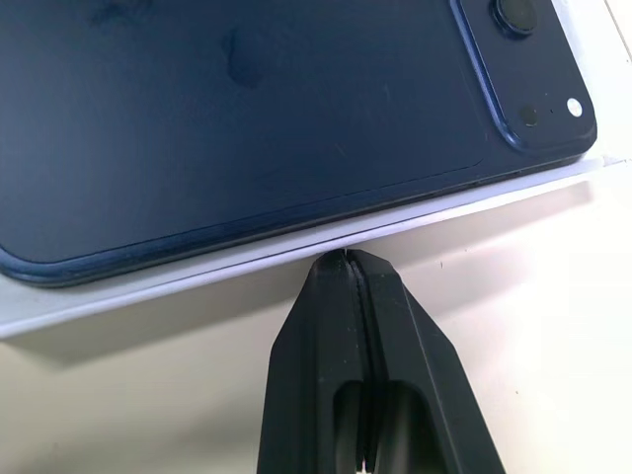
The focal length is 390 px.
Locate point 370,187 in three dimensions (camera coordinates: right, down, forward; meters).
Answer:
(0.014, -0.012, 0.092)

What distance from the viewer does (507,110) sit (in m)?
0.114

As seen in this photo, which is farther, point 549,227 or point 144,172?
point 549,227

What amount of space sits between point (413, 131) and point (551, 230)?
0.093m

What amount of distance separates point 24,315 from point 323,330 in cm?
6.0

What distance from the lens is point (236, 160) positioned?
83 millimetres

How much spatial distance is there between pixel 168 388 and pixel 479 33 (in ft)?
0.434

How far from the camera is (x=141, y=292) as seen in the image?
0.080 metres

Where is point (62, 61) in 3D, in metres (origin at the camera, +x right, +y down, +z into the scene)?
(-0.050, -0.035, 0.077)

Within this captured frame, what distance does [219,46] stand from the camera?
86 mm

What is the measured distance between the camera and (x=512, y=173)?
0.366 ft

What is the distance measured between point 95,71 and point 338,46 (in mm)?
55

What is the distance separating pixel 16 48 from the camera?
0.076m

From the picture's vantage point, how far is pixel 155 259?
0.250ft

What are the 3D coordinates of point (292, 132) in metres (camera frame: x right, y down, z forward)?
(-0.004, -0.023, 0.088)

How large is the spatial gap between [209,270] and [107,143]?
3.2cm

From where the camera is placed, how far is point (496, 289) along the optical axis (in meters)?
0.137

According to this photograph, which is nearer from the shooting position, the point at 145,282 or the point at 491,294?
the point at 145,282

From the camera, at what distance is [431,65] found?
10.6 cm

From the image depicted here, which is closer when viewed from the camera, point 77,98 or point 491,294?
point 77,98

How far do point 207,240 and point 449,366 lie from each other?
0.050 m
